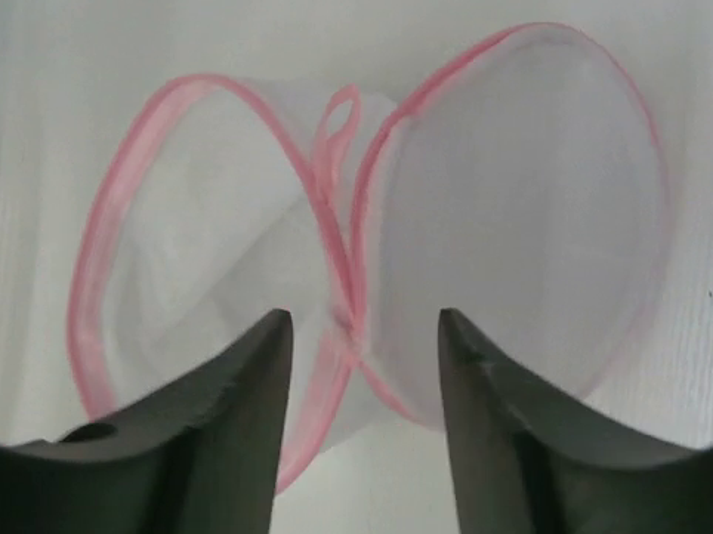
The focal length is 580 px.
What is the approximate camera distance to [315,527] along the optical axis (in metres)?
0.34

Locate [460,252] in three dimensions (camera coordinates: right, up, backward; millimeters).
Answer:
(51, 7, -282)

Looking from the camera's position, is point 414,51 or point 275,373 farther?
point 414,51

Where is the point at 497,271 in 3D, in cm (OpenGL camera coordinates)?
(6.8, -0.2, -27.7)

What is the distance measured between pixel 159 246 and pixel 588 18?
0.28m

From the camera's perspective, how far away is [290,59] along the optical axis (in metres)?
0.34

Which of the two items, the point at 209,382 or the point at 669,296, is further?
the point at 669,296

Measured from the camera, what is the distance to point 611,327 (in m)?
0.27

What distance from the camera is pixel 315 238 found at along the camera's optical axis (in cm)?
32.2

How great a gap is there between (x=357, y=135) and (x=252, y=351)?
0.22 metres

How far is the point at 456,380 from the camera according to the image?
11.5cm

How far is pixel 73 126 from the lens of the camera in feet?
1.36

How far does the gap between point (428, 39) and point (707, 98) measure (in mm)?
140

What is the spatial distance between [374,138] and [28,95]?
29.1 cm

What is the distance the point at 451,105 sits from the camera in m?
0.29

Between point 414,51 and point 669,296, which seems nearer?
point 669,296

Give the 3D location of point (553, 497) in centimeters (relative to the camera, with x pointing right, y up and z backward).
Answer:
(1.9, -2.2, -5.6)

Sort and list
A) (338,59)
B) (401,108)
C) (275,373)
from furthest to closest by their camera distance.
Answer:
(338,59) > (401,108) > (275,373)

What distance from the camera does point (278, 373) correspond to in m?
0.12

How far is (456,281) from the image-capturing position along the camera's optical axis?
282 millimetres

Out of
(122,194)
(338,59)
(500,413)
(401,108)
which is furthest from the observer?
(122,194)

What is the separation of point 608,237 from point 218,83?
9.34 inches

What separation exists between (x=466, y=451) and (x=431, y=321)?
0.18 meters
